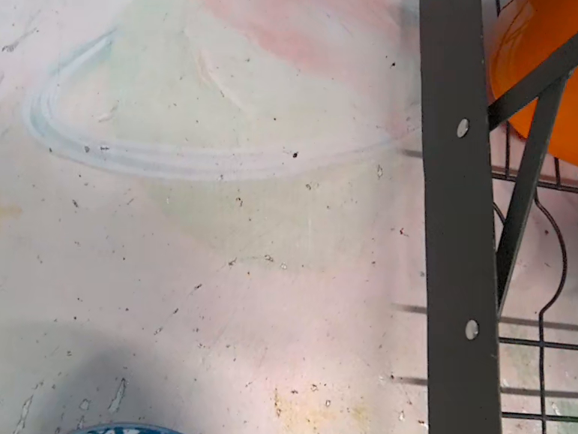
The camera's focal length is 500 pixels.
Q: How much distance separates the camera from the point at [463, 30]? Tell me briefly.
A: Looking through the camera, the point at [463, 30] is about 288 millimeters away.
Q: The point at [159, 407] — depth? Tell me briefly.
A: The point at [159, 407] is at a depth of 233 millimeters.
Q: What distance is there between the point at [99, 357] and the point at [325, 228]? Tell me briefly.
A: Taking depth into account, the point at [99, 357] and the point at [325, 228] are 141 millimeters apart.
Q: Does the gap between the lens and the point at [185, 20] exceed 610 millimeters? Answer yes or no.
A: no
Q: How far into the scene is the point at [393, 223], counting from the camera? Tell me briefly.
A: The point at [393, 223] lies at roughly 309 millimeters from the camera.
Q: What's the z-distance of the point at [325, 228] from the camera? Tell me briefly.
A: The camera sees the point at [325, 228] at a depth of 294 millimeters.
Q: Estimate how far the point at [185, 20] lies from the point at [393, 223] in the physical scene. Tell me briefly.
A: The distance separating the point at [393, 223] and the point at [185, 20] is roughly 164 millimeters.
Q: depth from camera for the point at [31, 339]
Tell me briefly.
A: The camera sees the point at [31, 339] at a depth of 226 millimeters.
